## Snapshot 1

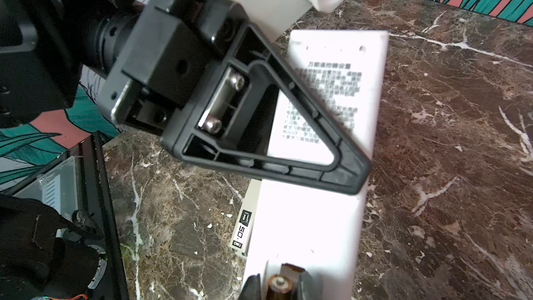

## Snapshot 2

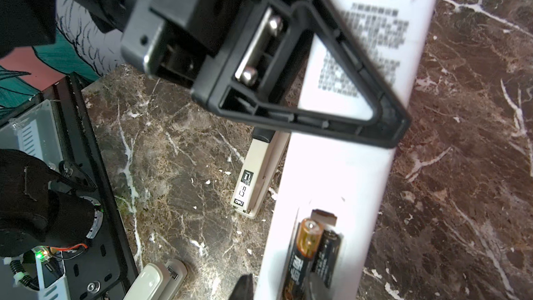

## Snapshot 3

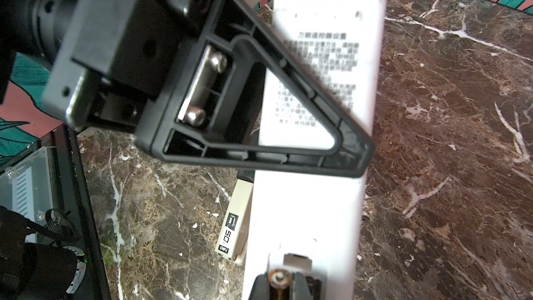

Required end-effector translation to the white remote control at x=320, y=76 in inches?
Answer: 0.8 right, 2.8 up, 1.5 forward
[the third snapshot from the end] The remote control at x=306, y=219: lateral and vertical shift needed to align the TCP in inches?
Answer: 0.6 right, 0.7 up
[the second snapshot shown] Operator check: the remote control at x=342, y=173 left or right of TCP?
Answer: right
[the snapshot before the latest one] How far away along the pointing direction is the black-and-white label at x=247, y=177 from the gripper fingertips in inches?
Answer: 7.0
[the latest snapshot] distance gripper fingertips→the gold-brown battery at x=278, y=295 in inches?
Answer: 0.6
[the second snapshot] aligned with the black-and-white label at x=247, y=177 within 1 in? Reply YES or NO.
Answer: NO
